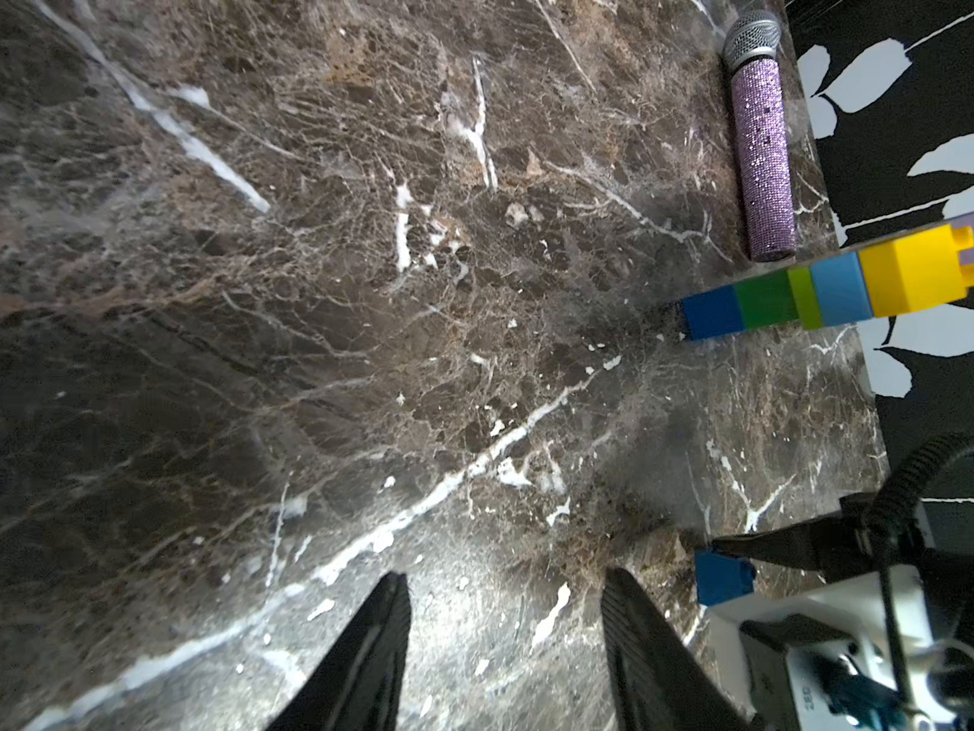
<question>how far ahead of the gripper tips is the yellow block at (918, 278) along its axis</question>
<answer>approx. 4.6 in</answer>
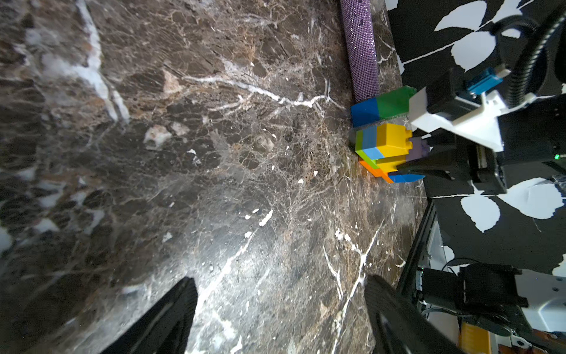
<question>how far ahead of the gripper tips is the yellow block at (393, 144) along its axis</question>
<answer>approx. 7.0 in</answer>
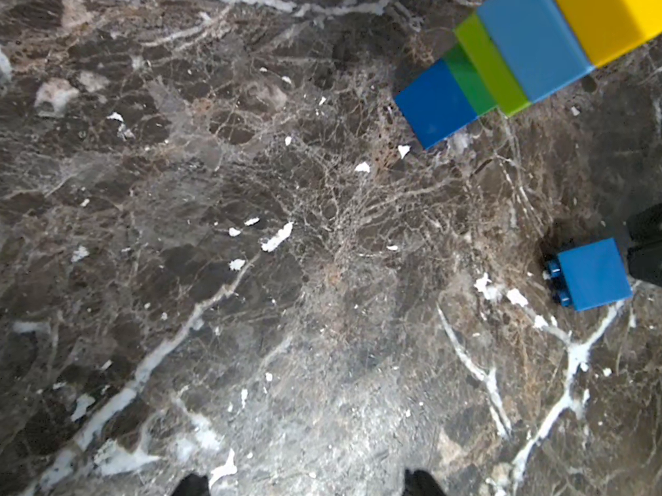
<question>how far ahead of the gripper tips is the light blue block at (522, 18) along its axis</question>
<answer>approx. 2.8 in</answer>
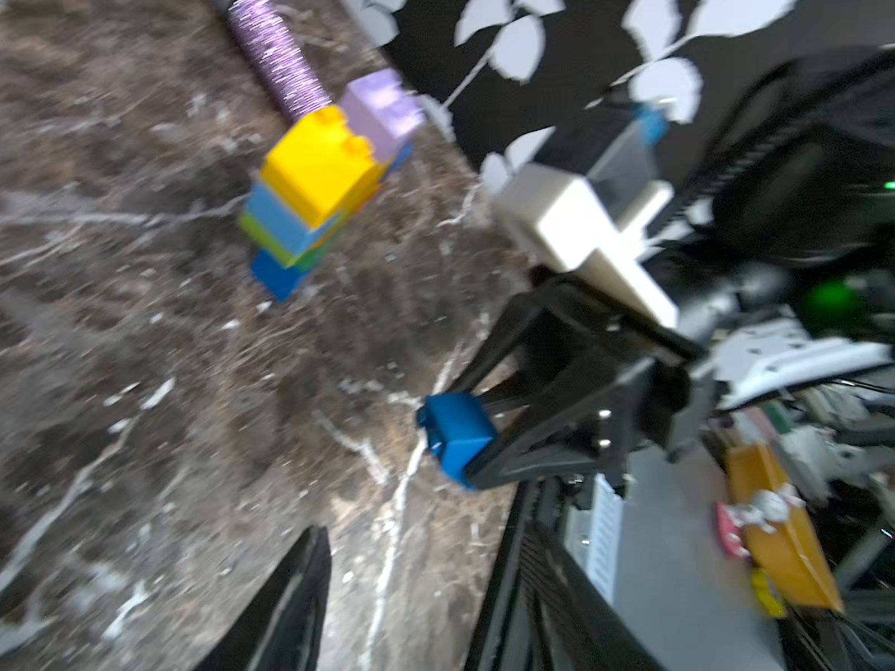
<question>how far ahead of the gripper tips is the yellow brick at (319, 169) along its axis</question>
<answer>approx. 4.3 in</answer>
